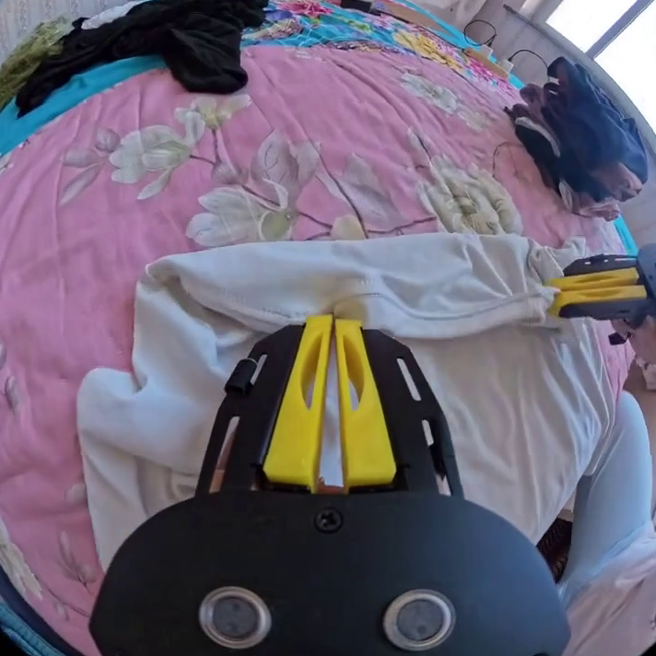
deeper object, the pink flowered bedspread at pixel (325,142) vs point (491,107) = point (491,107)
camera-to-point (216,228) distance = 221 millimetres
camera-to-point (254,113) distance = 252 millimetres
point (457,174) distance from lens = 314 millimetres
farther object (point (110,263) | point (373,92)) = point (373,92)
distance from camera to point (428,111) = 335 millimetres
